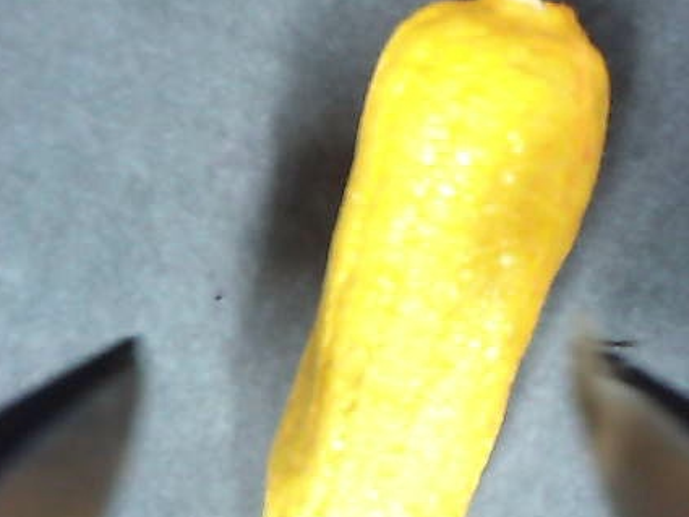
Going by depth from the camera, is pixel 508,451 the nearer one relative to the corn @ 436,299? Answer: no
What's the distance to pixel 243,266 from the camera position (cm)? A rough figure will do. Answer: 15 cm or so.
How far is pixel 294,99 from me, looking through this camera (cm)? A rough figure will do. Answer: Depth: 15 cm.
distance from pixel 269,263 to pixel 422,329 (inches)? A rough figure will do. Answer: Close to 2 in.
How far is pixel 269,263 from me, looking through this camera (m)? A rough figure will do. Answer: It's roughly 0.15 m from the lens.
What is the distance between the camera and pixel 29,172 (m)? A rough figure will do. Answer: About 0.16 m.
